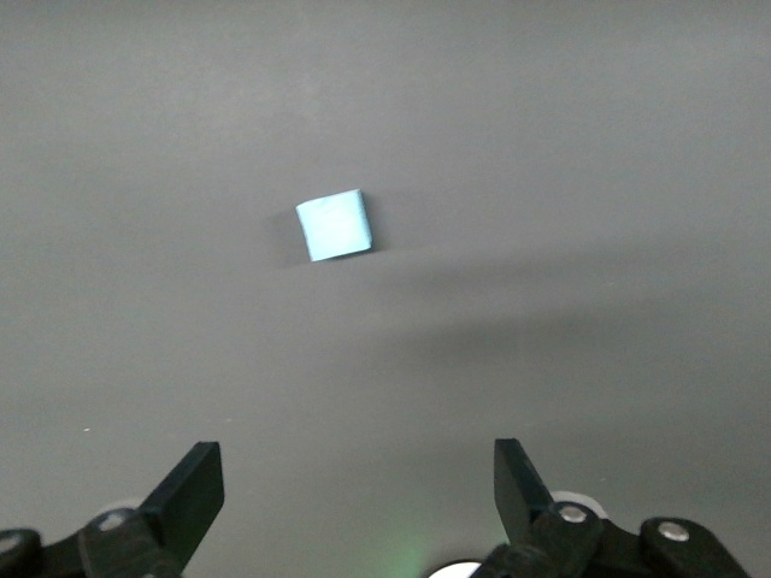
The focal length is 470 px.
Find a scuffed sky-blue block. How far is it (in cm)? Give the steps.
Position in the image: (335, 228)
Opposite edges: (304, 232), (365, 218)
Apparent span = sqrt((365 - 304)**2 + (232 - 218)**2) = 63 px
Physical span ~ 6.4 cm
Depth = focal length * physical span / apparent span = 470 * 6.4 / 63 = 47.7 cm
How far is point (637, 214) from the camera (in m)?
0.528
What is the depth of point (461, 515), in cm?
64.0
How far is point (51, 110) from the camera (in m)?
0.496
